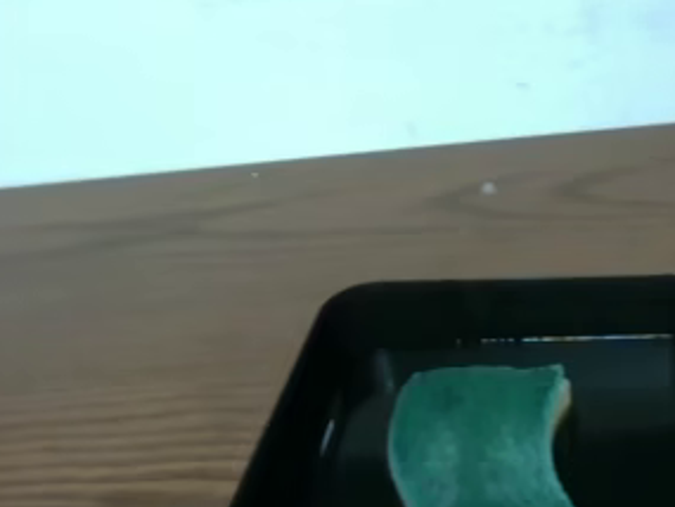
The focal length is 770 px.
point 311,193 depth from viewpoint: 581 mm
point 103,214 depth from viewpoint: 618 mm
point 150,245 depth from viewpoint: 558 mm
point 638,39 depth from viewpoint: 544 mm
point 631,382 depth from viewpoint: 332 mm
